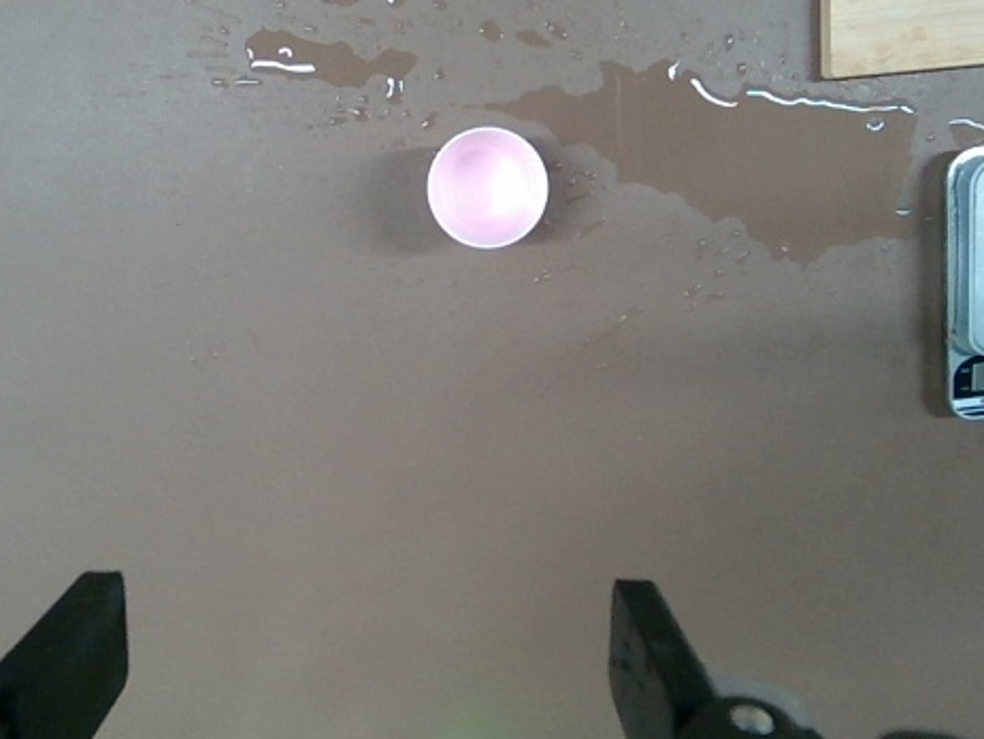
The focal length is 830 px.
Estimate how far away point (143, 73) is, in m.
0.595
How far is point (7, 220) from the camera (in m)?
0.618
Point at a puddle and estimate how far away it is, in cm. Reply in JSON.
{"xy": [795, 167], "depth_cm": 60.4}
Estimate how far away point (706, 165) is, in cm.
60.4
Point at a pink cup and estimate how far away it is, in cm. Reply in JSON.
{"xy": [488, 177], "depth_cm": 55.6}
